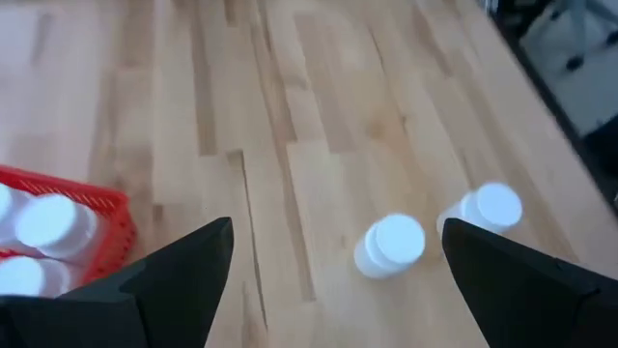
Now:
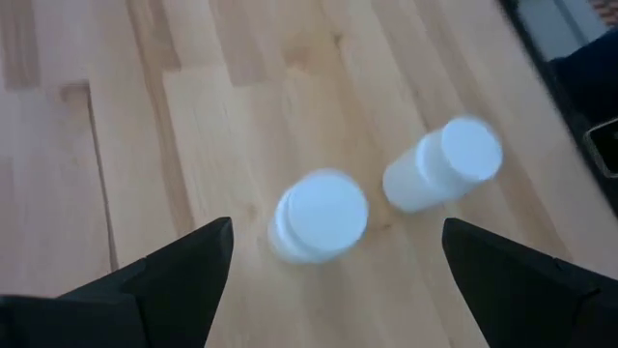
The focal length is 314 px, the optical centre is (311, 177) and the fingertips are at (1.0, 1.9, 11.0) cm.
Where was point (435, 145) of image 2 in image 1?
[473, 201]
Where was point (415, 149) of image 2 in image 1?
[460, 203]
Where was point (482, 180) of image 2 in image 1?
[508, 225]
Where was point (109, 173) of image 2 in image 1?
[254, 210]
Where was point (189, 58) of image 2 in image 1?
[302, 134]
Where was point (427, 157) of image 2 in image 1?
[467, 209]
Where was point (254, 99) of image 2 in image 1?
[345, 162]
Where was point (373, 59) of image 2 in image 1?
[430, 134]
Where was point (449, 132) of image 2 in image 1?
[482, 194]
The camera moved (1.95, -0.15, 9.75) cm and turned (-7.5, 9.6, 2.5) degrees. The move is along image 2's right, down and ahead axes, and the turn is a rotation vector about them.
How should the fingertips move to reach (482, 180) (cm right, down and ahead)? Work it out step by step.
Same point in image 1: (508, 225)
Lens distortion: small
Without the rotation = (508, 225) rotated by (7.5, -9.6, -2.5) degrees = (441, 174)
Disparity in x = 441 − 482 = -41 px
Pixels from centre = 441 − 311 = 130 px
Depth = (focal length × move right − pixels from centre × move ahead) / disparity = (314 × 1.95 − 130 × 9.75) / (-41) = (612.3 − 1267.5) / (-41) = -655.2 / (-41) = 16.0 cm
Right of the camera = (x − centre x) × depth / focal length = (482 − 311) × 16.0 / 314 = 8.7 cm
Down from the camera = (y − centre y) × depth / focal length = (180 − 177) × 16.0 / 314 = 0.2 cm
From the fingertips = (right, down, depth) − fingertips = (8.7, 0.2, 16.0) − (1.0, 1.9, 11.0) = (7.7, -1.7, 5.0) cm
Between the fingers? no
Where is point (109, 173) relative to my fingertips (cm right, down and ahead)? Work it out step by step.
Same point in image 1: (254, 210)
Lens distortion: small
Without the rotation = (254, 210) rotated by (7.5, -9.6, -2.5) degrees = (199, 173)
Disparity in x = 199 − 109 = 90 px
Pixels from centre = 199 − 311 = -112 px
Depth = (focal length × move right − pixels from centre × move ahead) / disparity = (314 × 1.95 − (-112) × 9.75) / 90 = (612.3 − (-1092)) / 90 = 1704.3 / 90 = 18.9 cm
Right of the camera = (x − centre x) × depth / focal length = (109 − 311) × 18.9 / 314 = -12.2 cm
Down from the camera = (y − centre y) × depth / focal length = (173 − 177) × 18.9 / 314 = -0.2 cm
From the fingertips = (right, down, depth) − fingertips = (-12.2, -0.2, 18.9) − (1.0, 1.9, 11.0) = (-13.2, -2.1, 7.9) cm
Between the fingers? no
